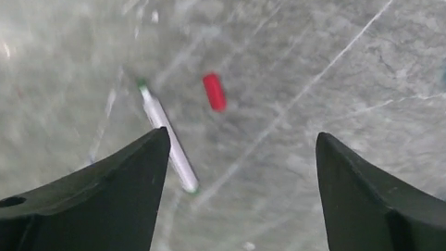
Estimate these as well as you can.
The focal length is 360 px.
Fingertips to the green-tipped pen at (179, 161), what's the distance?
I'd put it at 171 mm.
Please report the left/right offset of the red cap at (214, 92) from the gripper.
For the red cap at (214, 92): 31 mm left.
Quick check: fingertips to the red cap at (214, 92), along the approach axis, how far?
It's 110 mm.
